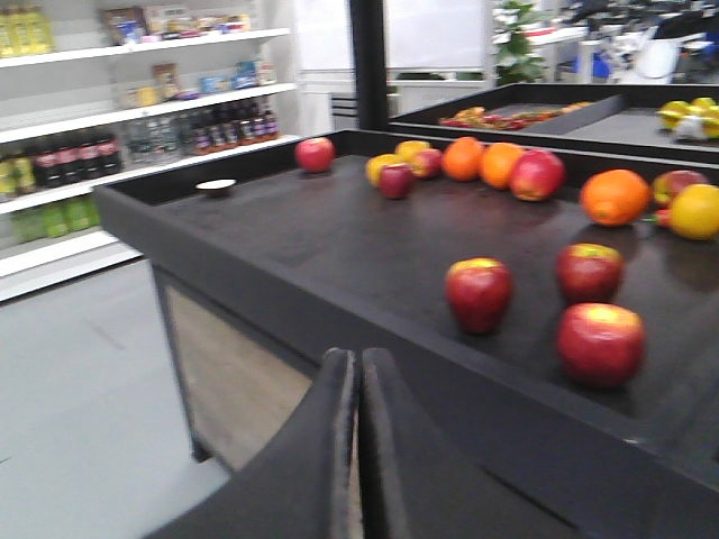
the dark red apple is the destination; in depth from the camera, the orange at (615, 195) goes farther
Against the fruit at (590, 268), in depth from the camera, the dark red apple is farther.
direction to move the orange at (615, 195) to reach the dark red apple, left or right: left
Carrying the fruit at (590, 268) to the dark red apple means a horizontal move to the left in the frame.
